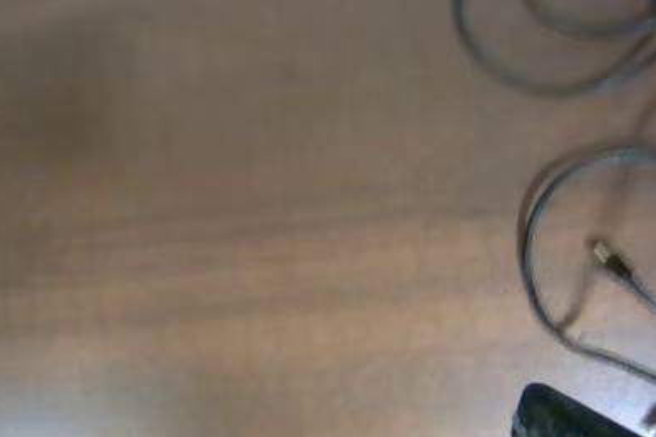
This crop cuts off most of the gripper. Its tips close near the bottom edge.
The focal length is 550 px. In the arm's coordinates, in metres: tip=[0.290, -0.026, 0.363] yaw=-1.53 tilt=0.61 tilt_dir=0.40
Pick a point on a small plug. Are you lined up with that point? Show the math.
Small plug: pixel (611, 262)
Where the gripper would land if lowered vertically: (365, 319)
Error right in the picture ≈ 0.187 m
Error up in the picture ≈ 0.045 m
Picture right, in the arm's axes = (cos(yaw), sin(yaw)) = (cos(-1.53), sin(-1.53)) = (0.041, -0.999)
Picture up, in the arm's axes = (-sin(yaw), cos(yaw)) = (0.999, 0.041)
Move = error right × picture right + error up × picture up = 0.187 × (0.041, -0.999) + 0.045 × (0.999, 0.041) = (0.053, -0.185) m
Target = tip + move = (0.290, -0.026) + (0.053, -0.185) = (0.343, -0.211) m
Length of the move = √(0.053² + (-0.185)²) = 0.192 m
Lined up (within 0.02 m)? 0.192 ≥ 0.02, so no
